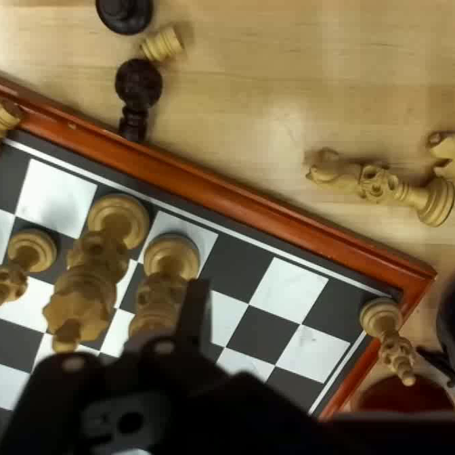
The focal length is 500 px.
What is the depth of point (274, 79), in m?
0.290
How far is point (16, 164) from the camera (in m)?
0.289
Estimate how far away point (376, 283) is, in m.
0.328
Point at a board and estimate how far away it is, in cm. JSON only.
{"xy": [294, 275], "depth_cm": 32.5}
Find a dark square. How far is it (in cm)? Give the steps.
Location: (265, 330)
Edges: (237, 326), (286, 345)
Apparent size = √((286 - 237)² + (345 - 326)²) = 53 px
True size ≈ 3.7 cm
Distance from the camera = focal length × true size / apparent size = 500 × 3.7 / 53 = 34.9 cm
